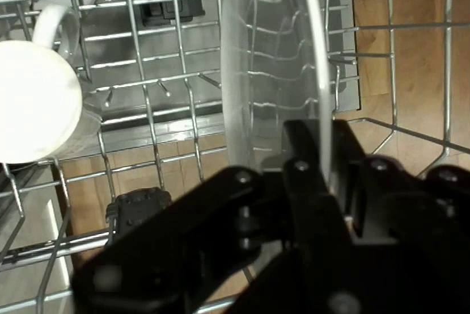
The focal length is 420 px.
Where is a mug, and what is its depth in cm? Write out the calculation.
Position in the image: (23, 107)
Endpoints: (4, 40), (42, 158)
Size in pixels = √((42 - 4)² + (158 - 40)²) = 124 px
Real size ≈ 8.2 cm
Depth = focal length · real size / size in pixels = 420 · 8.2 / 124 = 27.8 cm
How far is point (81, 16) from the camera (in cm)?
39.8
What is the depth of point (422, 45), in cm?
116.4
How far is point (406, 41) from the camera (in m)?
1.15
